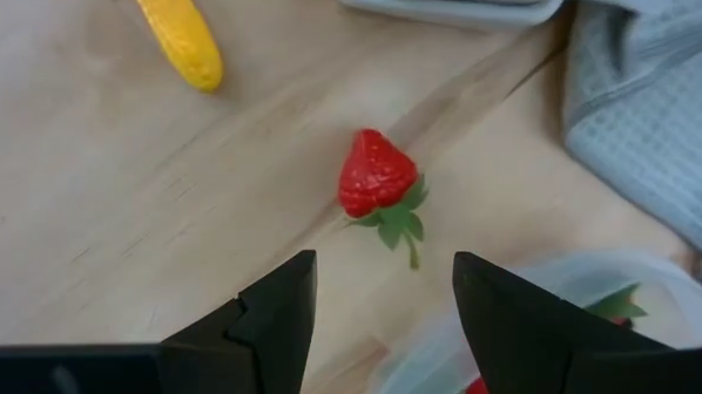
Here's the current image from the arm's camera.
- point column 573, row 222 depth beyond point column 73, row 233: 37 mm
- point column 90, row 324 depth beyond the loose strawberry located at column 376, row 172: 23 mm
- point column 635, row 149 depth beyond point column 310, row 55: 30 mm
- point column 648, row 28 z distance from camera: 146 mm
